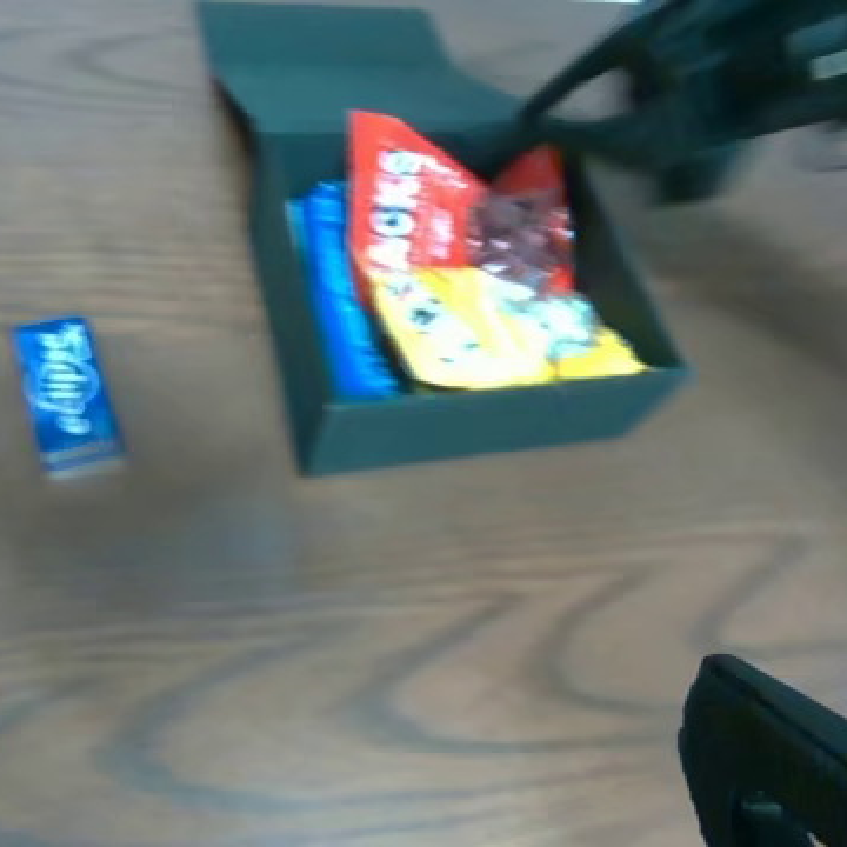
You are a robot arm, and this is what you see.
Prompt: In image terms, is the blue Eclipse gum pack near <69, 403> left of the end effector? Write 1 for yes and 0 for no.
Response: 1

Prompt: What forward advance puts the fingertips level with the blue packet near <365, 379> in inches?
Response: 11.4 in.

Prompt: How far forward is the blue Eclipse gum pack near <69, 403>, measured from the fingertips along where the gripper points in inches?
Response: 11.0 in.

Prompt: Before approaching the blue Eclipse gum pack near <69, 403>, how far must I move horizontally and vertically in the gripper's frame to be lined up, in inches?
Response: Left by 5.1 in, down by 3.5 in.

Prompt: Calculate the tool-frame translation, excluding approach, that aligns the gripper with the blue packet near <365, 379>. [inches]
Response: Right by 0.8 in, down by 3.1 in.

